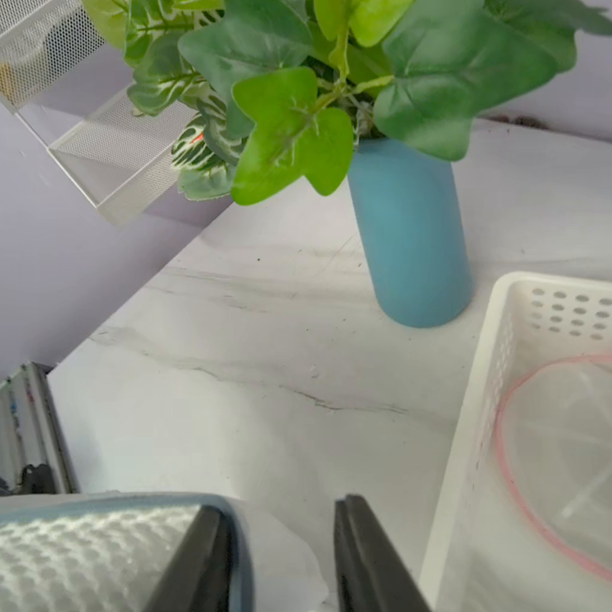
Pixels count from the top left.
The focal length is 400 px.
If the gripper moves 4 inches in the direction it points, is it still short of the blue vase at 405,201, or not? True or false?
True
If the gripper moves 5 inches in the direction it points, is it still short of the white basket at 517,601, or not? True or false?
False
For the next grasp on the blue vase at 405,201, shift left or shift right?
Right
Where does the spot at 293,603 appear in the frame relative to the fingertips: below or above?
Below
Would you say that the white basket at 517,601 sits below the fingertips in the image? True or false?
True
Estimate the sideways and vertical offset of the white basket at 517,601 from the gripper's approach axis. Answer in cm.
16.4 centimeters right / 22.1 centimeters down
